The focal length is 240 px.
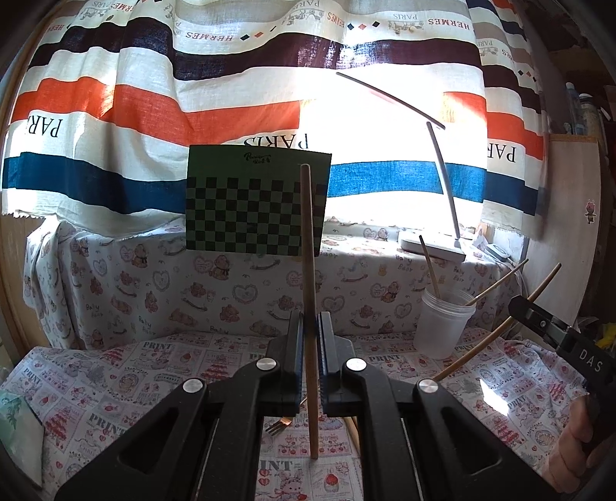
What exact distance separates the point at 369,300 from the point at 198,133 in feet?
1.233

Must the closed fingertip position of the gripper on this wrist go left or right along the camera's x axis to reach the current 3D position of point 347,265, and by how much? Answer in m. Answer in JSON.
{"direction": "right", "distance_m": 0.060}

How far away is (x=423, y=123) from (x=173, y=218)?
1.541 feet

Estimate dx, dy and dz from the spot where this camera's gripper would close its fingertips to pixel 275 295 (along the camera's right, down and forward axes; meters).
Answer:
(-0.046, 0.020, 0.207)

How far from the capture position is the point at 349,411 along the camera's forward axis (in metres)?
0.063

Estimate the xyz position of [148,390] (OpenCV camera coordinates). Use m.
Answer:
(-0.190, 0.159, 0.203)

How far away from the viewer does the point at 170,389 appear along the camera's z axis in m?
0.214

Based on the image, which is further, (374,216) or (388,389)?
(374,216)

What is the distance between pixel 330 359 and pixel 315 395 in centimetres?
5.9

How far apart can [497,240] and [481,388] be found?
0.438m

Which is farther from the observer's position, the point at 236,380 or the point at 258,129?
the point at 258,129

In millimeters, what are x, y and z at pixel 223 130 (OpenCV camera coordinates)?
(-127, -193, 305)

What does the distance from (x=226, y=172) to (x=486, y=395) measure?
464mm

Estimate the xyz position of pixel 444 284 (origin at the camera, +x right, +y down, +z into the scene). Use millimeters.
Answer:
(252, 50, 380)

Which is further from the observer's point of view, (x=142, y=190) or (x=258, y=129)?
(x=258, y=129)

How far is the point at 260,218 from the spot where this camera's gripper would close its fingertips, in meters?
0.178

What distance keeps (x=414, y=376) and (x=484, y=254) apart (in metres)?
0.335

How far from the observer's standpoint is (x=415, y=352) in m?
0.343

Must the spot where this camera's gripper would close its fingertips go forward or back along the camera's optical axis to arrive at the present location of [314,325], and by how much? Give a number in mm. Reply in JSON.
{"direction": "back", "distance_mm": 20}

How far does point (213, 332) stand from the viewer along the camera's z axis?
340mm

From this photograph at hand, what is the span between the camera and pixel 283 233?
0.289 metres

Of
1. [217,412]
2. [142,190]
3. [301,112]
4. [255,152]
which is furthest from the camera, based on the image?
[301,112]

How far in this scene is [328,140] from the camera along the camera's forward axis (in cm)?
40.6

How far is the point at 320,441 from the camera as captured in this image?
18.5cm

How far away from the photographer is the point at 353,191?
42.7cm

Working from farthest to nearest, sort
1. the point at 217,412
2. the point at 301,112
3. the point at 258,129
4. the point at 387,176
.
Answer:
the point at 387,176, the point at 301,112, the point at 258,129, the point at 217,412

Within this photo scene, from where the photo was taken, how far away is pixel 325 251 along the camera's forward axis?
333mm
